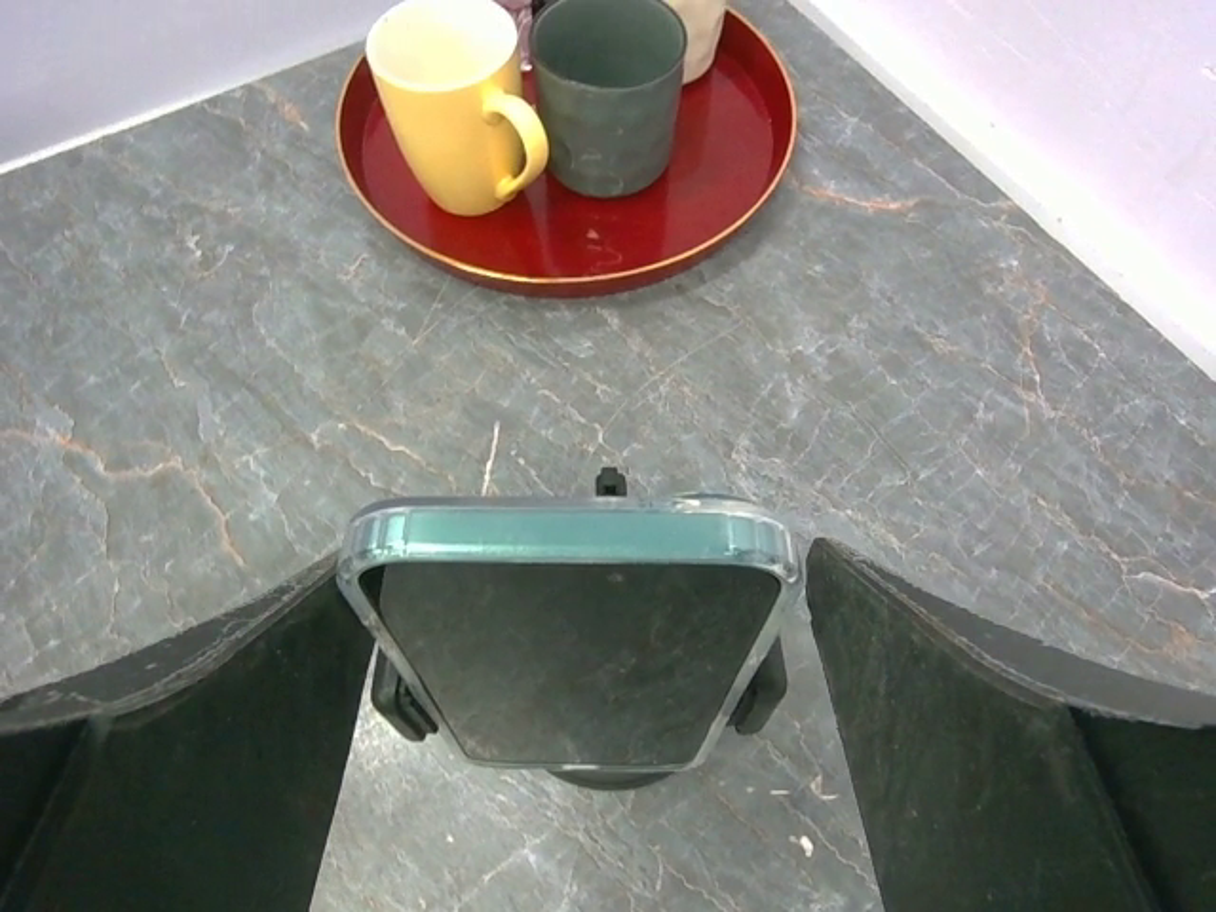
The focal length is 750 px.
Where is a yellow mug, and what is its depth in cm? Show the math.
Location: (441, 56)
Opposite edges: (389, 125), (521, 81)
Size in the image = √((521 − 389)² + (125 − 81)²) = 139 px
Physical size ≈ 7.8 cm
Depth = focal length × physical size ÷ size in the image = 750 × 7.8 ÷ 139 = 42.1 cm
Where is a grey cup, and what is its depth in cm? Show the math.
Location: (605, 56)
Opposite edges: (538, 98), (679, 98)
Size in the image = 679 − 538 = 141 px
Physical size ≈ 8.1 cm
Depth = focal length × physical size ÷ size in the image = 750 × 8.1 ÷ 141 = 43.1 cm
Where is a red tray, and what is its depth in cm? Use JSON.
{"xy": [555, 242], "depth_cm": 46.5}
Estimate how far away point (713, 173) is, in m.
0.489
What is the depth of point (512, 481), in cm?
39.8
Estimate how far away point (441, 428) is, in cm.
41.2
